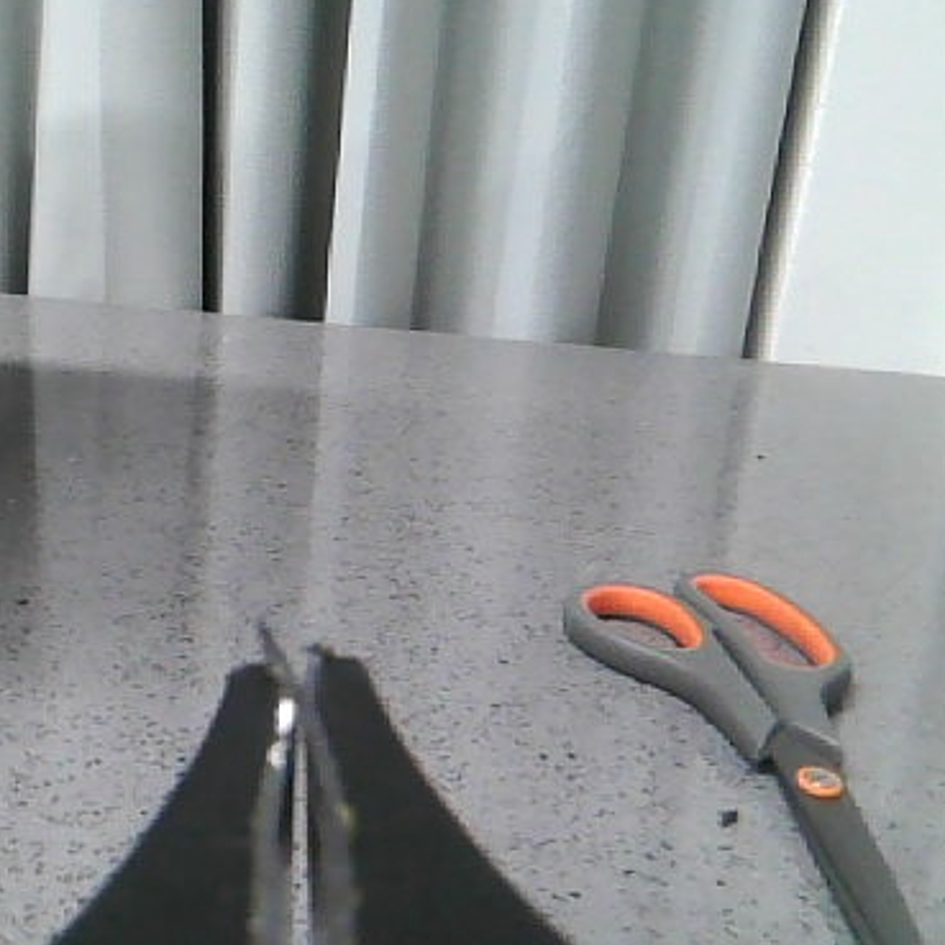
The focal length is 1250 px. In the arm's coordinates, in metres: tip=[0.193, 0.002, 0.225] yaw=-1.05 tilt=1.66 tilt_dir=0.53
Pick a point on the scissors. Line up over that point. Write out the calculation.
Scissors: pixel (774, 720)
Spot straight below the gripper: below the image
Gap right in the image ≈ 0.130 m
Gap up in the image ≈ 0.191 m
Image right, in the arm's axes = (cos(yaw), sin(yaw)) = (cos(-1.05), sin(-1.05)) = (0.498, -0.867)
Image up, in the arm's axes = (-sin(yaw), cos(yaw)) = (0.867, 0.498)
Move = gap right · image right + gap up · image up = 0.130 · (0.498, -0.867) + 0.191 · (0.867, 0.498) = (0.230, -0.018) m
Target = tip + move = (0.193, 0.002) + (0.230, -0.018) = (0.423, -0.016) m
Length of the move = √(0.230² + (-0.018)²) = 0.231 m
Lined up to begin with (within 0.02 m)? 0.231 ≥ 0.02, so no
